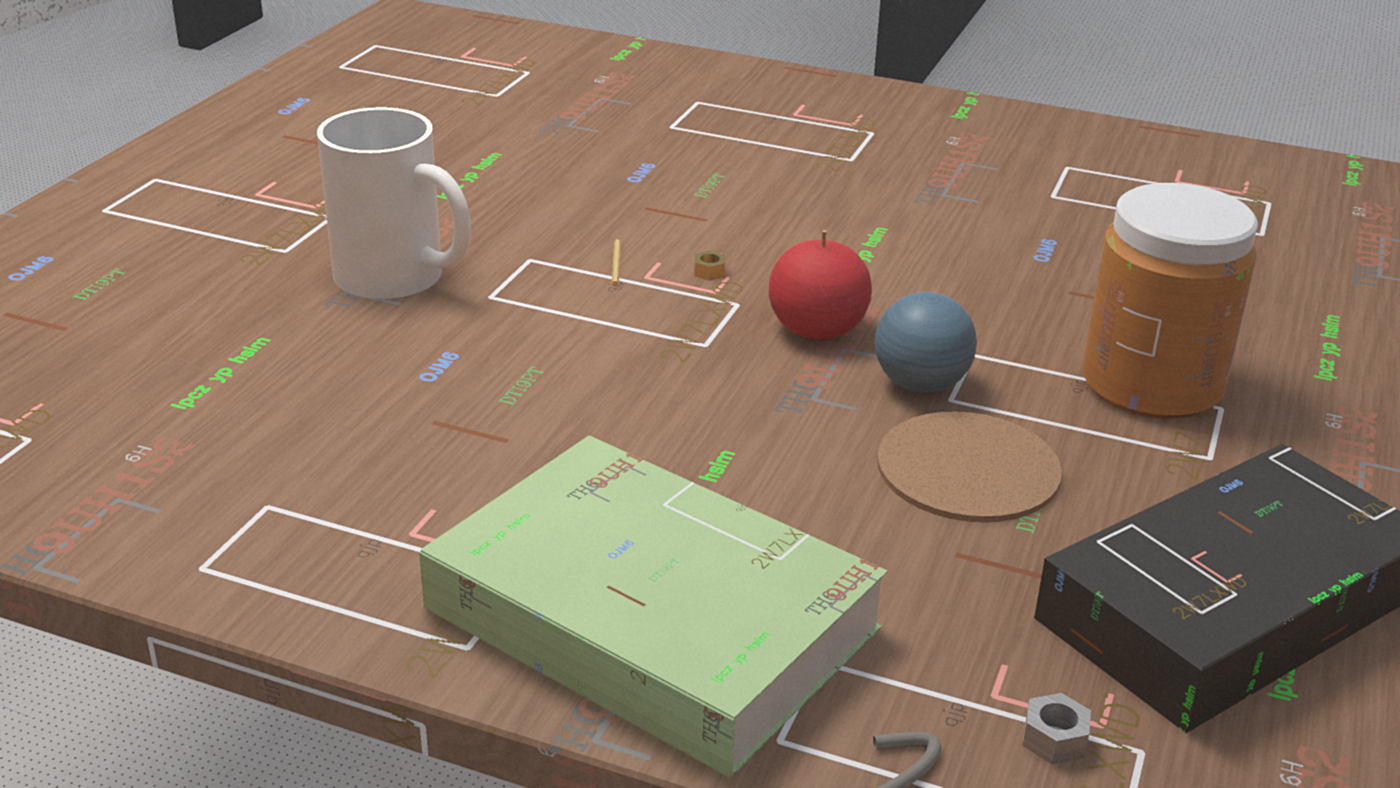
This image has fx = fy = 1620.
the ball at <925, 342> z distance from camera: 88.0 cm
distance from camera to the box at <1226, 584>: 71.9 cm
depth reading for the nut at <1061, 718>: 68.9 cm
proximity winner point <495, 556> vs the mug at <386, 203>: point <495, 556>
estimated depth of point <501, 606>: 71.0 cm
